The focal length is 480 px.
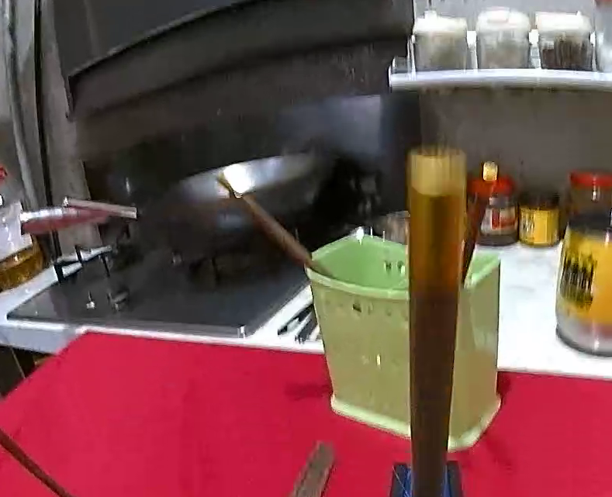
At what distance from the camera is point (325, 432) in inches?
14.98

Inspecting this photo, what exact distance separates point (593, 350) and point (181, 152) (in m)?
0.940

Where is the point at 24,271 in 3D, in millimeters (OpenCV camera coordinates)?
(-838, 13, 1240)

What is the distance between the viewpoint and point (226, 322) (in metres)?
0.617

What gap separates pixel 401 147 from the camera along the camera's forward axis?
2.755 ft

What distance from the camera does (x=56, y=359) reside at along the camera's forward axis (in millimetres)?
637

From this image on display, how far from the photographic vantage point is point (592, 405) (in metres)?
0.334

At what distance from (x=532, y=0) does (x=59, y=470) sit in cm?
89.9

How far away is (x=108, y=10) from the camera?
977 mm

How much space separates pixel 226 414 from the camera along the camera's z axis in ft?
1.421

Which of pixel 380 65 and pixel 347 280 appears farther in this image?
pixel 380 65

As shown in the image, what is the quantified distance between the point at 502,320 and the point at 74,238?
131.7 cm

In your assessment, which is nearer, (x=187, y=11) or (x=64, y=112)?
(x=187, y=11)

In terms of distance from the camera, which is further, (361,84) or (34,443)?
(361,84)

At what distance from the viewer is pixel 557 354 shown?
425 millimetres

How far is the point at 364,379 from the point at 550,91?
596 mm

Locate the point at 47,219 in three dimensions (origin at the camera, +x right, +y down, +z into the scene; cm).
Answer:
(-38.6, -6.5, 63.8)

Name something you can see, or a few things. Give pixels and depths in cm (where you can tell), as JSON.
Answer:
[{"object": "yellow mug", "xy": [608, 283], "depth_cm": 37.6}, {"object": "green perforated utensil holder", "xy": [402, 337]}]
